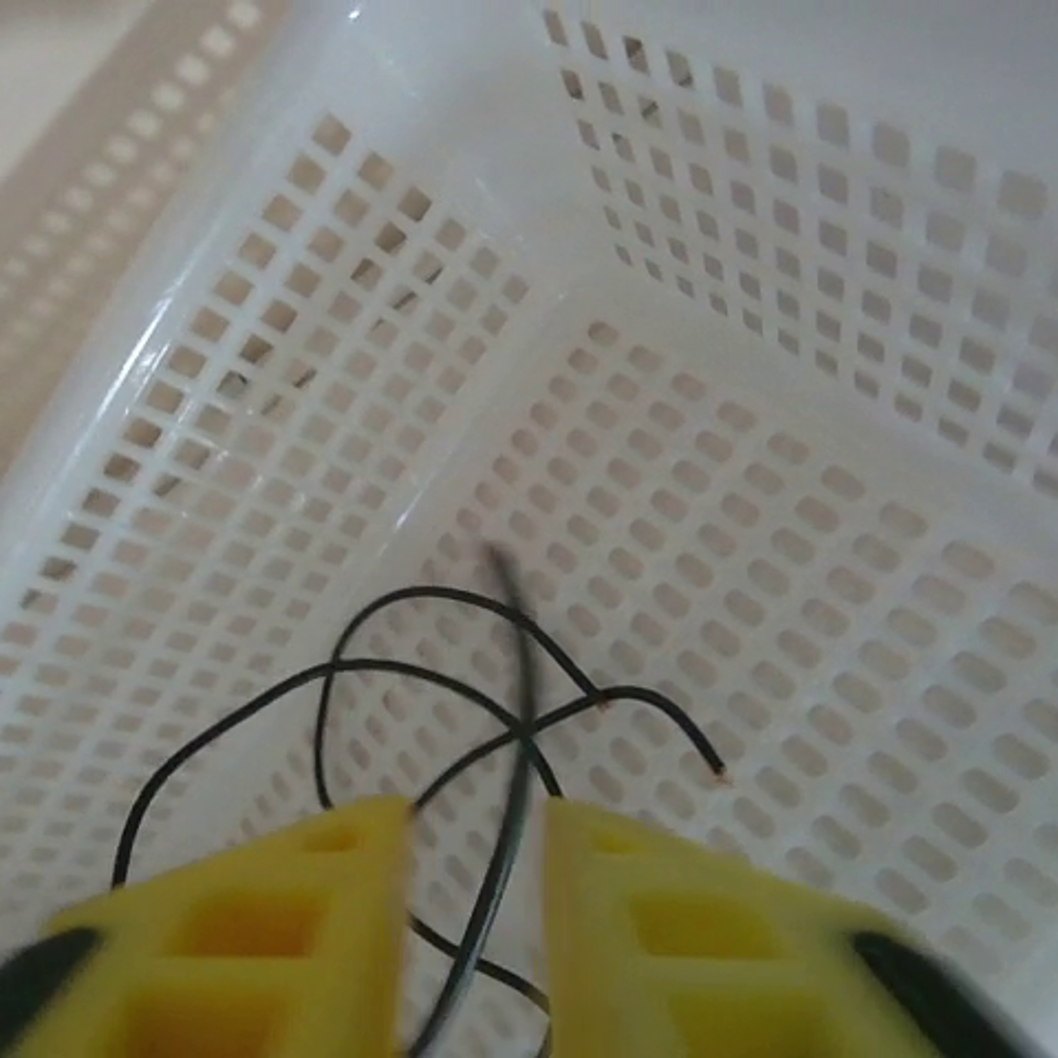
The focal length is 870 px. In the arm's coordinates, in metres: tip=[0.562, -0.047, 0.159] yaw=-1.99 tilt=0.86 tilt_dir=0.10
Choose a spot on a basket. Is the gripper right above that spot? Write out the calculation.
Basket: at (759, 314)
Going straight down, the gripper lands at: (746, 792)
Error right in the picture ≈ 0.016 m
Error up in the picture ≈ 0.110 m
Picture right, in the arm's axes = (cos(yaw), sin(yaw)) = (cos(-1.99), sin(-1.99)) = (-0.407, -0.913)
Picture up, in the arm's axes = (-sin(yaw), cos(yaw)) = (0.913, -0.407)
Move = error right * picture right + error up * picture up = 0.016 * (-0.407, -0.913) + 0.110 * (0.913, -0.407) = (0.094, -0.059) m
Target = tip + move = (0.562, -0.047) + (0.094, -0.059) = (0.656, -0.106) m
Distance to move = sqrt(0.094^2 + (-0.059)^2) = 0.111 m
Lined up (within 0.02 m)? 0.111 >= 0.02, so no
